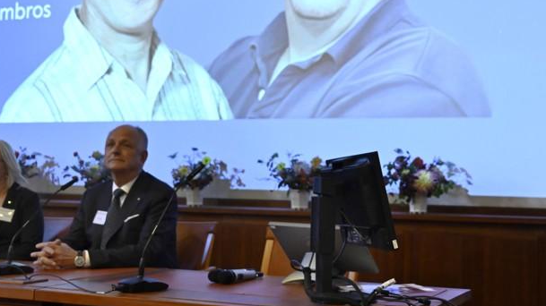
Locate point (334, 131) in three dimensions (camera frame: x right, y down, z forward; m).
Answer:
(0.38, -0.13, 4.76)

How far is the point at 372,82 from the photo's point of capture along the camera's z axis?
4623 millimetres

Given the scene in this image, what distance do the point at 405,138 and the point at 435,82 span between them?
1.22 ft

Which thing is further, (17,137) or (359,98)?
(17,137)

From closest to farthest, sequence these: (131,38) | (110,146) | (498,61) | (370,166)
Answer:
1. (370,166)
2. (110,146)
3. (498,61)
4. (131,38)

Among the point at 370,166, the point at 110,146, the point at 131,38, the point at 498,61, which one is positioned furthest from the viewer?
the point at 131,38

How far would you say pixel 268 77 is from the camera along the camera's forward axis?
4984 millimetres

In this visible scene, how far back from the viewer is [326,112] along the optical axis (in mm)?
4778

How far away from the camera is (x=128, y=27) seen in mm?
5490

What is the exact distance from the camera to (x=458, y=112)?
171 inches

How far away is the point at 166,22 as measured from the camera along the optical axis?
211 inches

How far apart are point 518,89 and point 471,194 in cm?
66

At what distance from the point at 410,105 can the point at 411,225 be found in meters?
0.73

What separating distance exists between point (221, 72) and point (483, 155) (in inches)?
72.0

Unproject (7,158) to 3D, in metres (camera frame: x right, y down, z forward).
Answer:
(-1.20, 0.02, 3.83)

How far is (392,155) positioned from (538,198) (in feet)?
2.93

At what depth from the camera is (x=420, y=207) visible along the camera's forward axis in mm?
4314

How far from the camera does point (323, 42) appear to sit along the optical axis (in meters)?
4.80

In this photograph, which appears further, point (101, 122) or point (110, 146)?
point (101, 122)

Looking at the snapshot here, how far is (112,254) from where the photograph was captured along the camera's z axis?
3257mm

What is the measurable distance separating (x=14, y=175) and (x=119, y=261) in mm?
884

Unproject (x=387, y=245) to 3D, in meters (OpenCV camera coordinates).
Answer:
(0.32, 0.26, 2.17)
